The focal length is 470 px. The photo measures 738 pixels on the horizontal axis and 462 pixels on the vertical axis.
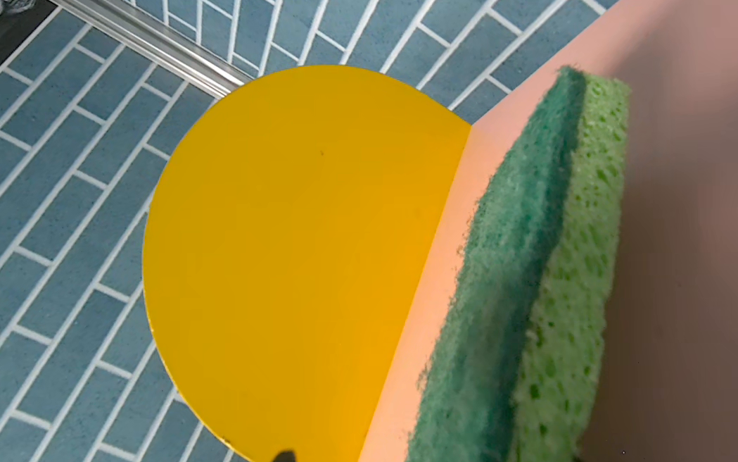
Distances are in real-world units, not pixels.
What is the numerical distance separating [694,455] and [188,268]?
7.60 inches

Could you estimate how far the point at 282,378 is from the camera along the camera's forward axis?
21.9 cm

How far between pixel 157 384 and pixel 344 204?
1.315 feet

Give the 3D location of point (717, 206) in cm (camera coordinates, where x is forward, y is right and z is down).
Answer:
(9.9, 7.9, -0.5)

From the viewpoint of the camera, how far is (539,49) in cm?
39.4

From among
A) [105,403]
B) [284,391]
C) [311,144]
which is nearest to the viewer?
[284,391]

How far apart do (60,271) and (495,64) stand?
19.36 inches

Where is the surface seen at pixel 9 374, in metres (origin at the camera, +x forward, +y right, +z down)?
(0.508, -0.344, 0.127)

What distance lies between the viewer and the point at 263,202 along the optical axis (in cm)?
23.4

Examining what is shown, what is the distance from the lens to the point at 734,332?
0.280ft

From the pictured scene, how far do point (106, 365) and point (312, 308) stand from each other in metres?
0.40

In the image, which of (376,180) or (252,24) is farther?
(252,24)

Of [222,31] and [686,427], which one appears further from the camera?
[222,31]

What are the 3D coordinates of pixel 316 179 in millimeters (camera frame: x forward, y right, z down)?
(245, -25, -25)

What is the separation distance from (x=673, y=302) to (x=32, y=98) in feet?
2.17

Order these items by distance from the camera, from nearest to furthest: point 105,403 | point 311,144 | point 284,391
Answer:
point 284,391 → point 311,144 → point 105,403

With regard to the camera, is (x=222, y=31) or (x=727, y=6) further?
(x=222, y=31)

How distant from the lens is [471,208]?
232 mm

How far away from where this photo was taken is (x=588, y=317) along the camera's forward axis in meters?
0.09

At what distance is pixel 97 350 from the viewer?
0.54m

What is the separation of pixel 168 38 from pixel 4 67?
17.1 cm

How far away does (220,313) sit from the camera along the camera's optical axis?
218 mm

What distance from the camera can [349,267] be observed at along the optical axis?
240 millimetres
